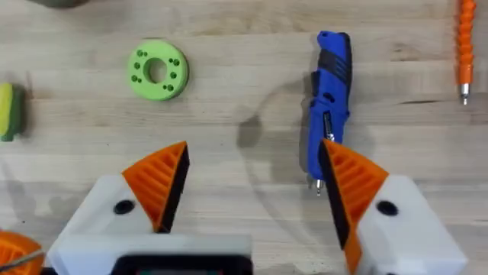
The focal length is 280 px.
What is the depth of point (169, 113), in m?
0.44
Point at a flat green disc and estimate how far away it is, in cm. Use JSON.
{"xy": [158, 70], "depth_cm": 43.0}
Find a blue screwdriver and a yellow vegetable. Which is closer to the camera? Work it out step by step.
Blue screwdriver: pixel (331, 91), depth ≈ 37.2 cm
Yellow vegetable: pixel (6, 112), depth ≈ 43.4 cm
Depths: 37.2 < 43.4
Answer: blue screwdriver
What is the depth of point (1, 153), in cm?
47.4
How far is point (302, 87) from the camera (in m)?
0.41
